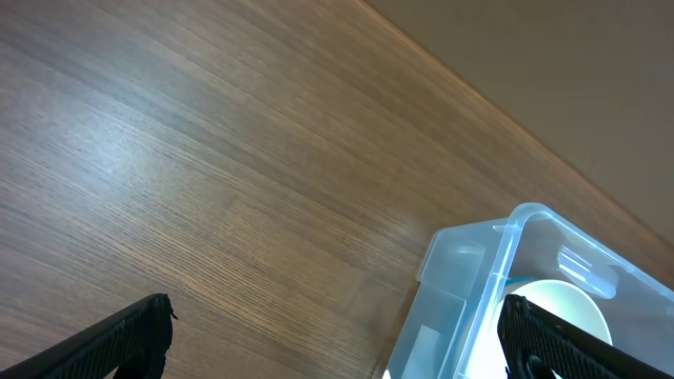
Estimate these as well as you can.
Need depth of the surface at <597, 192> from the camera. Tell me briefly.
498mm.
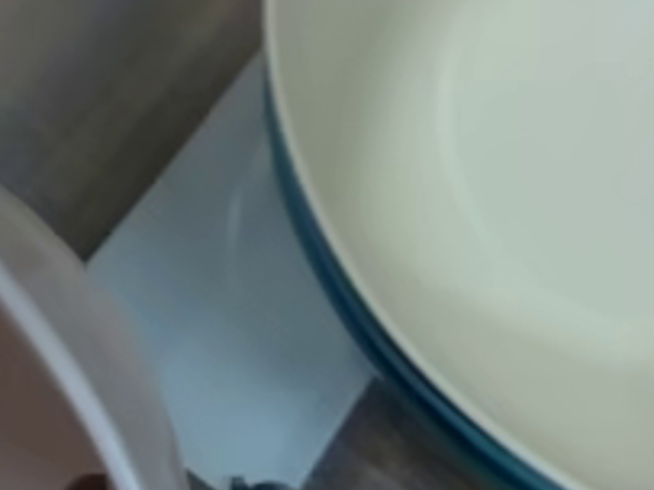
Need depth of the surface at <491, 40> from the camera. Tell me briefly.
253mm.
